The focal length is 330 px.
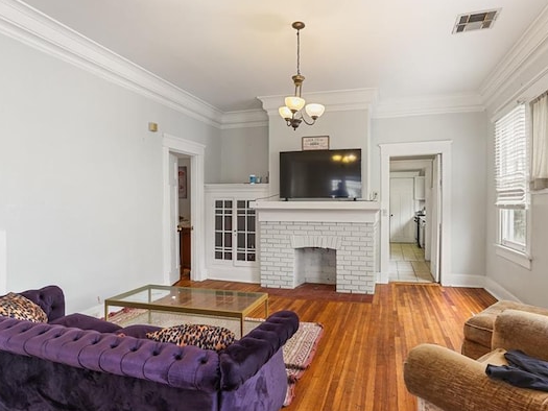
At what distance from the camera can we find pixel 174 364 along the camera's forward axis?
4.11 ft

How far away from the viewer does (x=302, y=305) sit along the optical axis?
13.3 feet

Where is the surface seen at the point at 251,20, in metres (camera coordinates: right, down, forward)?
(-0.19, -1.57, 2.84)

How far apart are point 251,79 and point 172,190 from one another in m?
1.95

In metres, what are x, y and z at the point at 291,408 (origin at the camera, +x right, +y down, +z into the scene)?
(0.11, 1.24, 1.99)

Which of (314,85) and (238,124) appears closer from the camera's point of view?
(314,85)

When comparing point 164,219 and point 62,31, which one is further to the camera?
point 164,219

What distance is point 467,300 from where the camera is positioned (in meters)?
4.03

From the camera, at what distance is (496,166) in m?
4.07

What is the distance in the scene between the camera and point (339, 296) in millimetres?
4376

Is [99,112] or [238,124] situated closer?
[99,112]

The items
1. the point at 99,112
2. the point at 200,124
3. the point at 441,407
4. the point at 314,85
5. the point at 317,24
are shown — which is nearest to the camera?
the point at 441,407

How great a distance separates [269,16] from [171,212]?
3069 mm

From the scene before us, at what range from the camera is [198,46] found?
3369 mm

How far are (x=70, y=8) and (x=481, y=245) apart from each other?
5.44m

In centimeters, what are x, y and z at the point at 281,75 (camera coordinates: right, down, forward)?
(10, -159, 407)

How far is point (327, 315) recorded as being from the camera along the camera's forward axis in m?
3.64

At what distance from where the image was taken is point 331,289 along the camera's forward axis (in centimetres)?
476

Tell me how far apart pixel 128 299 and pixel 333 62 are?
3180 millimetres

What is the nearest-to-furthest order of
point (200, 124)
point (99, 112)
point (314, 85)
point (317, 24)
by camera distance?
point (317, 24) < point (99, 112) < point (314, 85) < point (200, 124)

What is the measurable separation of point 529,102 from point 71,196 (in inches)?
178

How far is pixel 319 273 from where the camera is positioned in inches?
203

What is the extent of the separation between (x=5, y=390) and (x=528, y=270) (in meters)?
4.15
